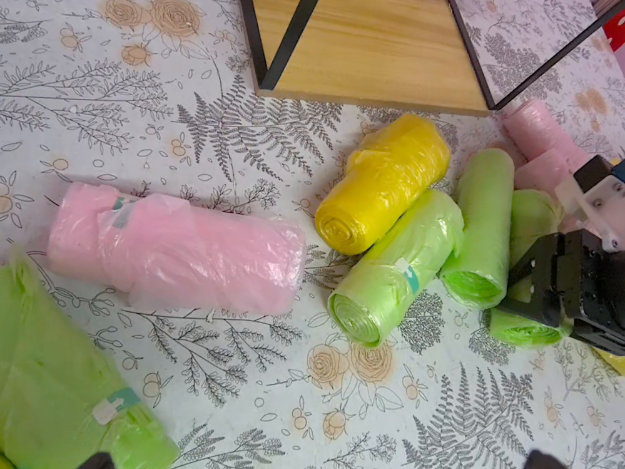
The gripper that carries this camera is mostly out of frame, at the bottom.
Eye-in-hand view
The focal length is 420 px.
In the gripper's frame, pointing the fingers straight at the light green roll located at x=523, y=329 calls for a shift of 7 in right and 6 in down.
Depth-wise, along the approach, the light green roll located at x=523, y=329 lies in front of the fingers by 9 in.
